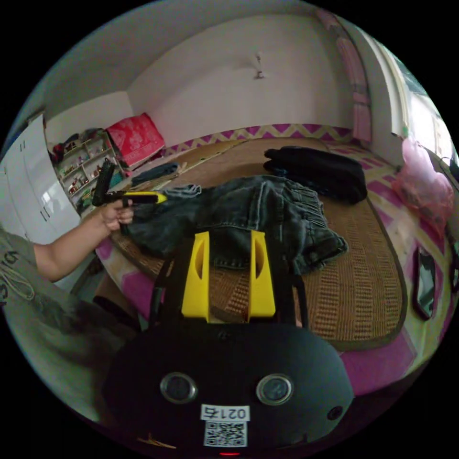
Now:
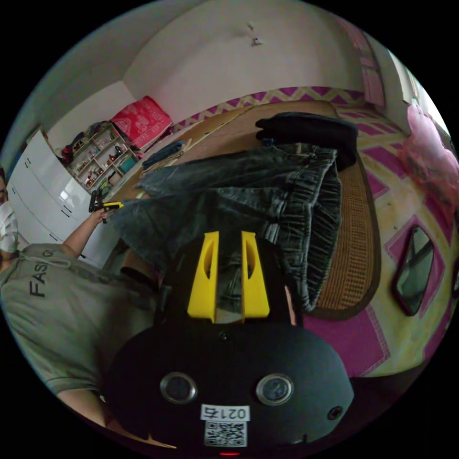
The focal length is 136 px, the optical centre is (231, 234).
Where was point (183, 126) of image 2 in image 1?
[175, 151]
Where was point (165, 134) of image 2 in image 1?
[155, 156]
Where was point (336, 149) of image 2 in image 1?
[349, 182]
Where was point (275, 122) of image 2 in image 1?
[285, 153]
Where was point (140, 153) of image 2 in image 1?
[128, 171]
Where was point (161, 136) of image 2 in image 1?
[151, 157]
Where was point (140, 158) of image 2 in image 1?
[127, 175]
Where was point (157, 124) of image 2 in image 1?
[150, 144]
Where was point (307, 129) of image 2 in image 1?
[320, 162]
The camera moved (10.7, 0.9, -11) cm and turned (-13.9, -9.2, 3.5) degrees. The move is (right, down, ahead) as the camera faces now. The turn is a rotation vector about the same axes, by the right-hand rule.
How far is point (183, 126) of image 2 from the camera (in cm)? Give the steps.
Match in image 1: (175, 151)
Lens distortion: too large to triangulate
Estimated depth ≈ 290.2 cm
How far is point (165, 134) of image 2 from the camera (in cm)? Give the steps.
Match in image 1: (155, 156)
Lens distortion: too large to triangulate
Estimated depth ≈ 297.1 cm
